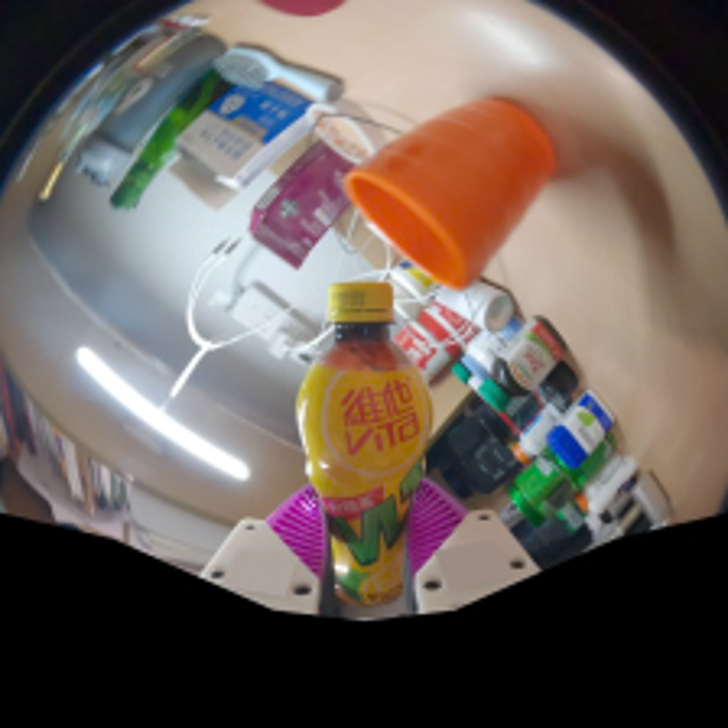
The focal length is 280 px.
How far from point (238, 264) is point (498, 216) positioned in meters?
0.52

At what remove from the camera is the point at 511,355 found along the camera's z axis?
10.42 inches

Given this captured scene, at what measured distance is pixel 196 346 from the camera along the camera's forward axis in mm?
534

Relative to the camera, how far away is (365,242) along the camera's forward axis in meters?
0.42

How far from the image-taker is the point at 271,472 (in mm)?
466

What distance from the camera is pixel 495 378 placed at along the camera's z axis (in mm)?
278

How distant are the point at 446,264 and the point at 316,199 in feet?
0.88

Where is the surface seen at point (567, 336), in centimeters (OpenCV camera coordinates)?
(21.6, -2.8, 24.7)

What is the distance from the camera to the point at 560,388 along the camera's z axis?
0.964 ft

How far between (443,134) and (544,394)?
359 mm

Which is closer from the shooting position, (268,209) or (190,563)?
(190,563)

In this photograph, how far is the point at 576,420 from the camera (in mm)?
262

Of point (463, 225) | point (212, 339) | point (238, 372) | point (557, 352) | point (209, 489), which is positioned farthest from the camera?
point (238, 372)

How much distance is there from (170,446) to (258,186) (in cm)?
46.2

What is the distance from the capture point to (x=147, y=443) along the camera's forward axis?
272mm

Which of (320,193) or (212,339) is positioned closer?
(320,193)

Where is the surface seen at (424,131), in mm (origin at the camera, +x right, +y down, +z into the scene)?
(24, -93, 83)

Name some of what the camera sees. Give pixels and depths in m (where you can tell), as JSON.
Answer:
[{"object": "yellow drink bottle", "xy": [362, 440]}, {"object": "orange cup", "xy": [459, 180], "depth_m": 0.080}, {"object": "white cable", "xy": [212, 342]}, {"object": "shiny metal table", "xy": [131, 326], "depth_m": 0.456}]
